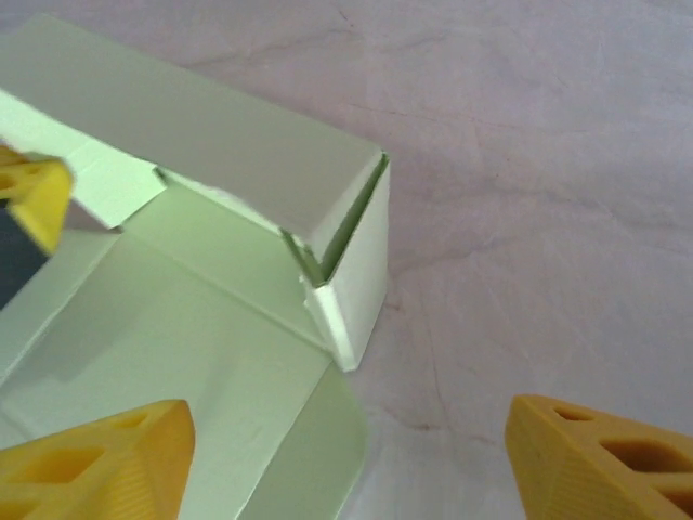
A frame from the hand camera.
Operator: What's the depth to the folded top panel at <218, 119>, in centimetres?
Robot: 12.0
Operator: Where along the depth axis is the spot at <207, 25>, counting from the camera, in centimetres?
Robot: 29.1
Operator: From where the camera sits, does the spot at <552, 224> lie nearer than the spot at <480, 457>?
Robot: No.
Operator: please estimate depth for the spot at <227, 345>
(in centimetres)
Robot: 20.5
Operator: How far is the spot at <375, 194> from where the picture was taken, in centimetres?
Robot: 12.1
Operator: What's the range from the camera to the spot at <386, 126>, in centimetres?
Robot: 24.2
Operator: Distance of the spot at <638, 117> from the lens, in centimetres?
Robot: 22.6
